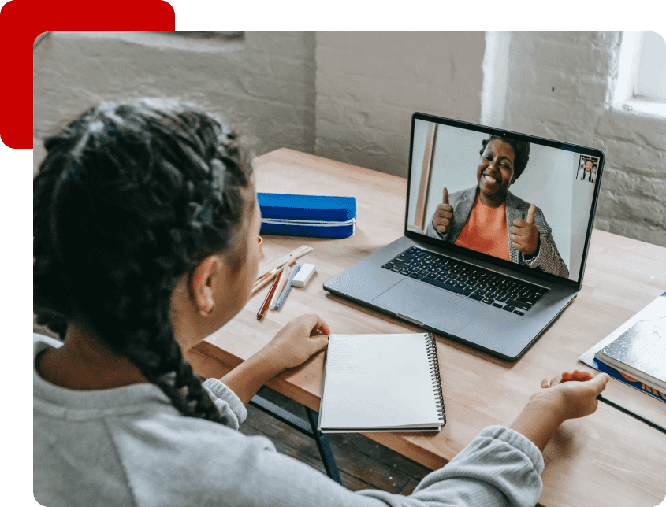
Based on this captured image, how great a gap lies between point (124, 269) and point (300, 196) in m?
0.83

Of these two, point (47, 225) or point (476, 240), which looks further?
point (476, 240)

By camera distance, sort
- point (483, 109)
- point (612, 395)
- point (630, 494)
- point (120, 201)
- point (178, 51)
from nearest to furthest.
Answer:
point (120, 201) < point (630, 494) < point (612, 395) < point (483, 109) < point (178, 51)

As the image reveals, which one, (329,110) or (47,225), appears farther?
(329,110)

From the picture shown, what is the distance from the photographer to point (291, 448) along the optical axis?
1.54 metres

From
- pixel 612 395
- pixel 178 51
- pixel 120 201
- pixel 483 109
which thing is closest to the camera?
pixel 120 201

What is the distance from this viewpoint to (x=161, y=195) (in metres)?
0.55

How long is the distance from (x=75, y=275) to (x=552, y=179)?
0.77 m

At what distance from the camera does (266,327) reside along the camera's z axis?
1016 mm

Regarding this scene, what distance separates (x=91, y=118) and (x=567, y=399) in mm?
649

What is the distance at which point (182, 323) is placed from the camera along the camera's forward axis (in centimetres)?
63

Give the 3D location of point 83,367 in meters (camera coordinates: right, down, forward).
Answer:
(-0.24, 0.11, 0.61)

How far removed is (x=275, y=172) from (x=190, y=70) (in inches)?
30.0

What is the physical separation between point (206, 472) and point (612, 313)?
754 mm

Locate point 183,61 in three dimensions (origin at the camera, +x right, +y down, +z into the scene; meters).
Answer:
(-0.51, -0.66, 2.14)

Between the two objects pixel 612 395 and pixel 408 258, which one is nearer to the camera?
pixel 612 395

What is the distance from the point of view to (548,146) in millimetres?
1023

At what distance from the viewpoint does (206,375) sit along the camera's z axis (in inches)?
40.9

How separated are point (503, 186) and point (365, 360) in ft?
1.33

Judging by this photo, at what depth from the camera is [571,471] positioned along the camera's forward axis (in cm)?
74

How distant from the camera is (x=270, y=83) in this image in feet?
6.85

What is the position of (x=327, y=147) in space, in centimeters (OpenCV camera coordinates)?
(-2, -33, 194)

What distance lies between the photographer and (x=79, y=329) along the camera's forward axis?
0.61 meters
